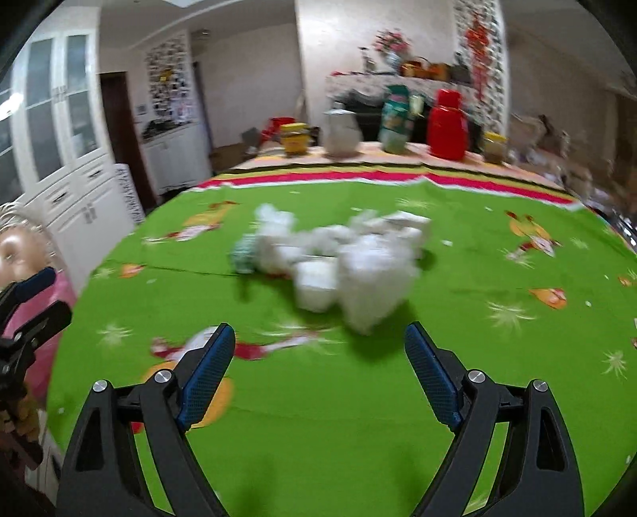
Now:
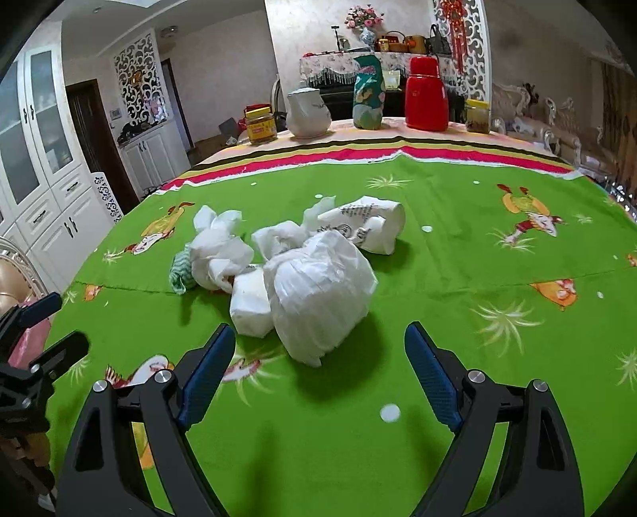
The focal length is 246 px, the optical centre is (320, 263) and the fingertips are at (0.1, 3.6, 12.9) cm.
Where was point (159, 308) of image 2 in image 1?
[214, 287]
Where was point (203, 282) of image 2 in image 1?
[266, 266]
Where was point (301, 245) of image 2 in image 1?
[358, 242]
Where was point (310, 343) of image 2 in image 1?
[368, 317]
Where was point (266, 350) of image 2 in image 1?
[324, 323]
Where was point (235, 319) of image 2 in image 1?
[302, 295]
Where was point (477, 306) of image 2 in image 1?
[486, 300]
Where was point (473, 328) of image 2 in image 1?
[483, 316]
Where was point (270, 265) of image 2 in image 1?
[343, 252]
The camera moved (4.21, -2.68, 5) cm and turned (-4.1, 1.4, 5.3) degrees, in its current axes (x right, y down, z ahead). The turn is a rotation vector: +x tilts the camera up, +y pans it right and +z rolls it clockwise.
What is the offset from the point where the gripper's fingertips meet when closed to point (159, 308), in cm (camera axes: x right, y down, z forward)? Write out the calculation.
Match in image 1: (214, 287)
Lens distortion: too large to triangulate
Estimated depth ≈ 21.8 cm
Right of the camera ≈ -17.2 cm
Down from the camera ≈ 4.9 cm
From the fingertips = (right, down, depth) − fingertips = (-17.2, 4.9, 21.8) − (0.1, 3.6, 12.9) = (-17.3, 1.3, 8.9) cm
Between the fingers? no
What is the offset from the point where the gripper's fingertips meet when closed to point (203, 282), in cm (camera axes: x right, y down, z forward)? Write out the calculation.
Match in image 1: (266, 266)
Lens distortion: too large to triangulate
Estimated depth ≈ 20.4 cm
Right of the camera ≈ -10.6 cm
Down from the camera ≈ 1.7 cm
From the fingertips = (right, down, depth) − fingertips = (-10.6, 1.7, 20.4) − (0.1, 3.6, 12.9) = (-10.7, -1.9, 7.5) cm
Between the fingers? no
